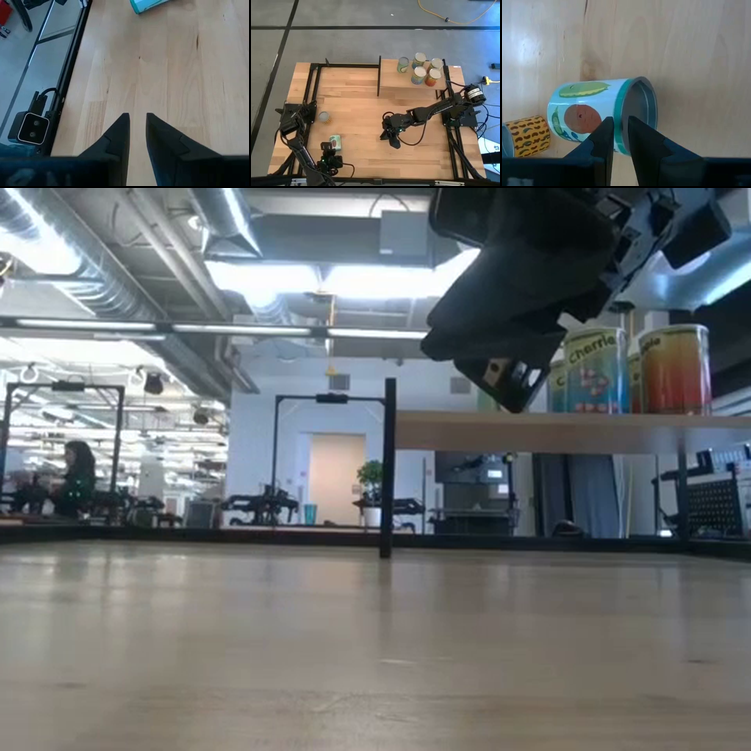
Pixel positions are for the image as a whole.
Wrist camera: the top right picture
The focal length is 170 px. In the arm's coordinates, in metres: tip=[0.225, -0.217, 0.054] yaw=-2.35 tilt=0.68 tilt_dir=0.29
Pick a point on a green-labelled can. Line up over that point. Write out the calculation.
Green-labelled can: at (591, 116)
Spot straight below the gripper: (618, 124)
Gap right in the picture ~ -0.023 m
Gap up in the picture ~ 0.003 m
Picture right, in the arm's axes = (cos(yaw), sin(yaw)) = (cos(-2.35), sin(-2.35)) = (-0.703, -0.711)
Picture up, in the arm's axes = (-sin(yaw), cos(yaw)) = (0.711, -0.703)
Move = gap right * picture right + gap up * picture up = -0.023 * (-0.703, -0.711) + 0.003 * (0.711, -0.703) = (0.018, 0.014) m
New position = tip + move = (0.225, -0.217) + (0.018, 0.014) = (0.243, -0.203) m
Length of the move = sqrt(0.018**2 + 0.014**2) = 0.023 m
Lined up to begin with (within 0.02 m)? 0.023 >= 0.02, so no
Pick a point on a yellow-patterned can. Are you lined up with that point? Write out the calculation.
Yellow-patterned can: at (524, 137)
Spot straight below the gripper: (618, 124)
Gap right in the picture ~ -0.176 m
Gap up in the picture ~ -0.046 m
Picture right, in the arm's axes = (cos(yaw), sin(yaw)) = (cos(-2.35), sin(-2.35)) = (-0.703, -0.711)
Picture up, in the arm's axes = (-sin(yaw), cos(yaw)) = (0.711, -0.703)
Move = gap right * picture right + gap up * picture up = -0.176 * (-0.703, -0.711) + (-0.046) * (0.711, -0.703) = (0.091, 0.157) m
New position = tip + move = (0.225, -0.217) + (0.091, 0.157) = (0.316, -0.060) m
Length of the move = sqrt(0.091**2 + 0.157**2) = 0.181 m
Lined up (within 0.02 m)? 0.181 >= 0.02, so no
